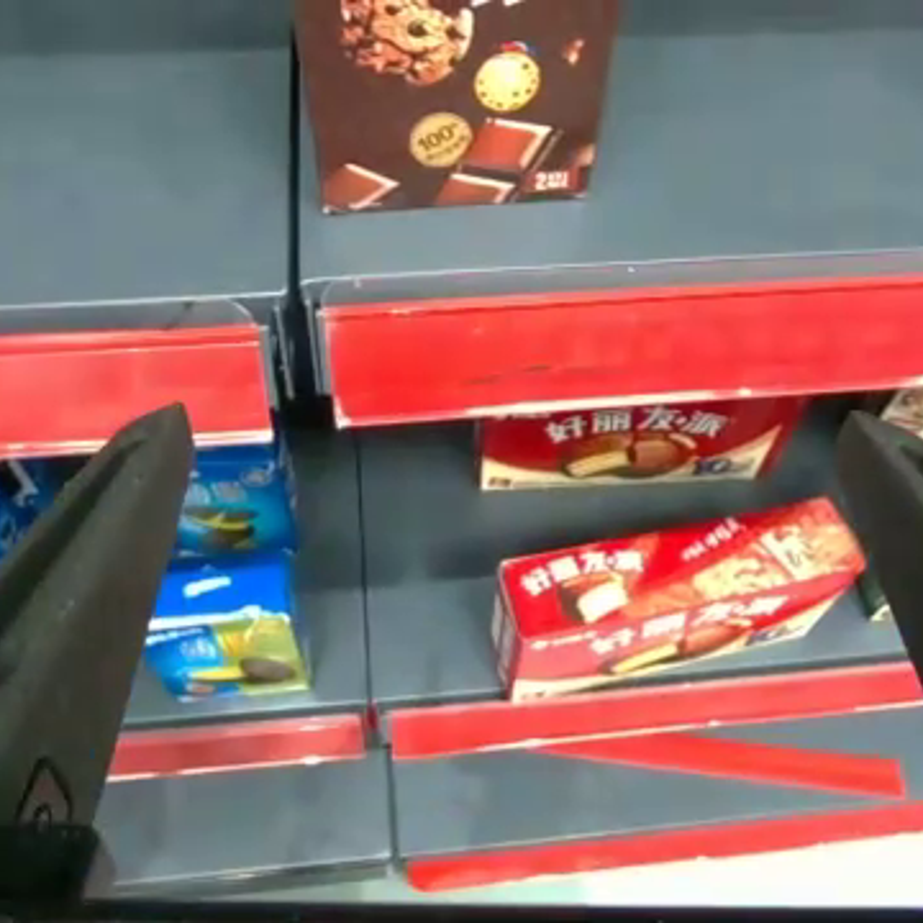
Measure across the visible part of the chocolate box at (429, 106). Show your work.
Real size ≈ 10.3 cm
Edge pixels: (308, 106), (601, 106)
Size in pixels = 601 − 308 = 293 px
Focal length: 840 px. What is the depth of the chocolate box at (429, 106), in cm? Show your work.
Depth = focal length × real size / size in pixels = 840 × 10.3 / 293 = 29.5 cm
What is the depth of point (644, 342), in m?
0.305
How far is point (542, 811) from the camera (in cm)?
89.2
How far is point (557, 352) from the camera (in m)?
0.305
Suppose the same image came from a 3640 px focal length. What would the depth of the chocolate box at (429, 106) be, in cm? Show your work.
Depth = focal length × real size / size in pixels = 3640 × 10.3 / 293 = 128.0 cm
